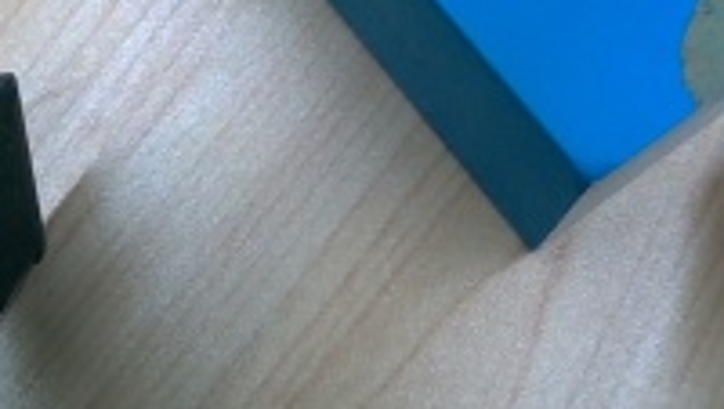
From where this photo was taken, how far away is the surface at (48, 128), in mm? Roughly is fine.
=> 102 mm.
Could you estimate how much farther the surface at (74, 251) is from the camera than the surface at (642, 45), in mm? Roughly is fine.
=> 24 mm.
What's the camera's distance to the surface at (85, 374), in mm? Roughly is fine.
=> 93 mm.
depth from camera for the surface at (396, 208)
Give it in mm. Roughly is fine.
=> 99 mm.
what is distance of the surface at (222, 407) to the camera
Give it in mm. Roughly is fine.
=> 93 mm.
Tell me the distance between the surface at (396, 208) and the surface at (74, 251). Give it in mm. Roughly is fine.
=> 40 mm.
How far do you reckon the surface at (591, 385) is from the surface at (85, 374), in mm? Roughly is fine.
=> 59 mm.
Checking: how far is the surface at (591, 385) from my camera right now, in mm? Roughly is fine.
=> 94 mm.
